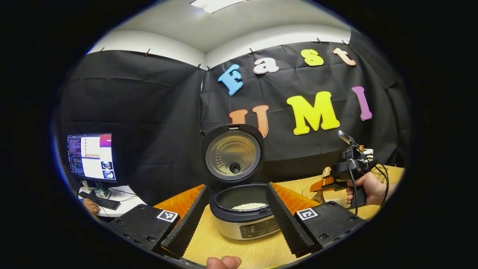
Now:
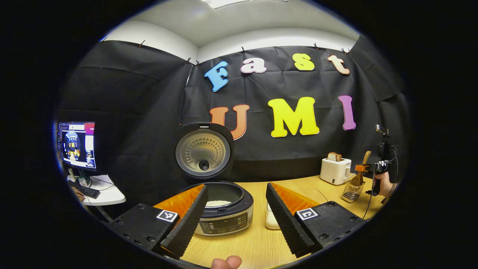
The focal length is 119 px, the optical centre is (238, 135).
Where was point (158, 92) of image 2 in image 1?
[174, 99]
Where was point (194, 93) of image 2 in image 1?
[211, 98]
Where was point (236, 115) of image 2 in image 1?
[257, 116]
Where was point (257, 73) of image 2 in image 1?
[271, 72]
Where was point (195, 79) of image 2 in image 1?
[209, 85]
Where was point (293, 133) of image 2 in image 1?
[315, 128]
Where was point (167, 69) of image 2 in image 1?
[179, 76]
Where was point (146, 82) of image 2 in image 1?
[160, 91]
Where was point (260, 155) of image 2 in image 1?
[286, 154]
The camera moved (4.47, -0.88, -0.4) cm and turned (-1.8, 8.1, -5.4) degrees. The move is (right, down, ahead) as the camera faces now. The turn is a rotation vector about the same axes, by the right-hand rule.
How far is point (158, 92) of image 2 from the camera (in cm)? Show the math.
In image 1: (174, 99)
Lens distortion: too large to triangulate
Depth by eye ≈ 76.0 cm
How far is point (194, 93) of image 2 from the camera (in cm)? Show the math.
In image 1: (211, 98)
Lens distortion: too large to triangulate
Depth by eye ≈ 98.0 cm
